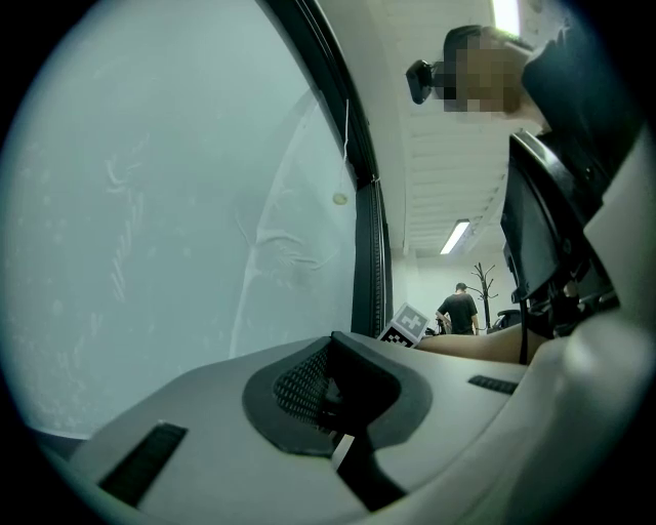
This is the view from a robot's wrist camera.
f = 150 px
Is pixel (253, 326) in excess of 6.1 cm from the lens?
yes
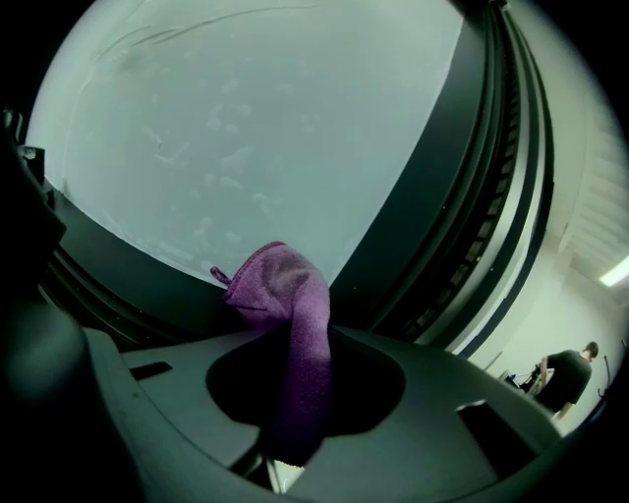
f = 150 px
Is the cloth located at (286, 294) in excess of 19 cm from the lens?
no
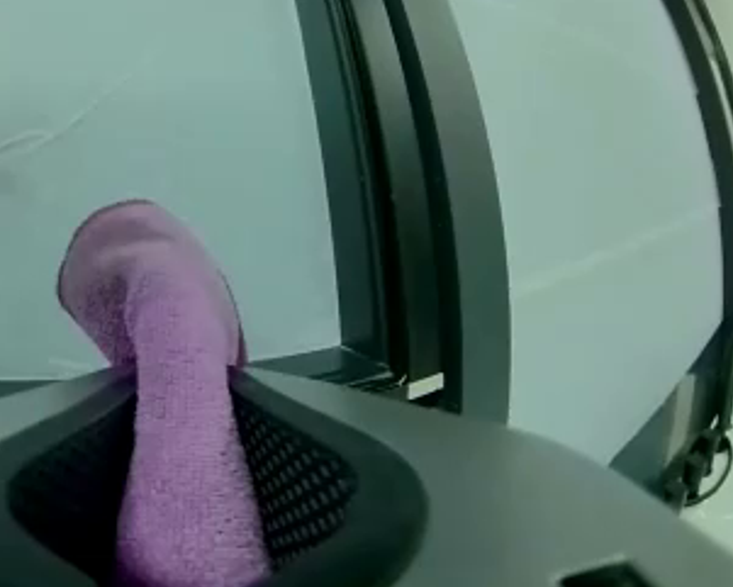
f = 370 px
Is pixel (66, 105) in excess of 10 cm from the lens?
yes
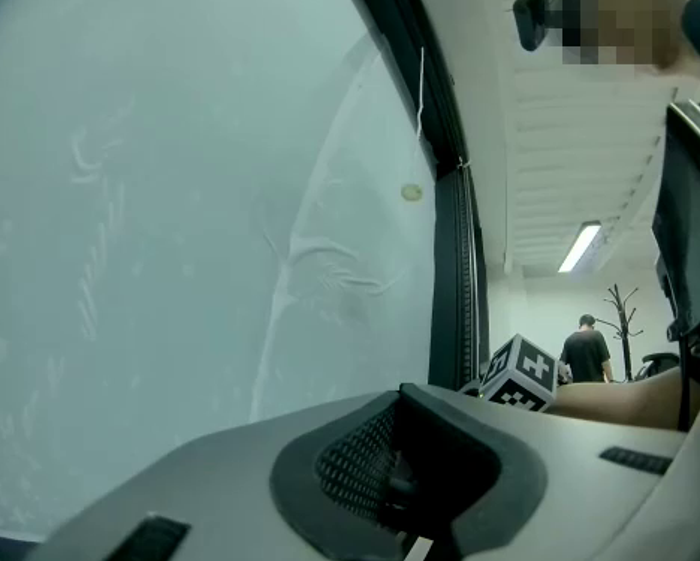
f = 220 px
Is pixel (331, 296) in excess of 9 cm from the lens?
yes
